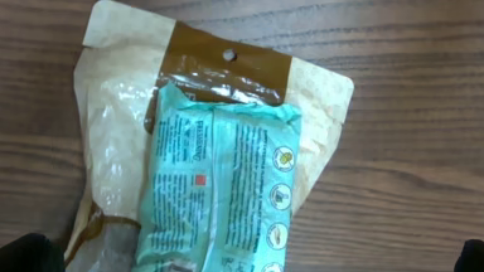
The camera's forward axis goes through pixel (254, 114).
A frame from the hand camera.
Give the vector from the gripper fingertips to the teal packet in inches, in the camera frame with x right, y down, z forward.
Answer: (-0.8, 1.7, 4.1)
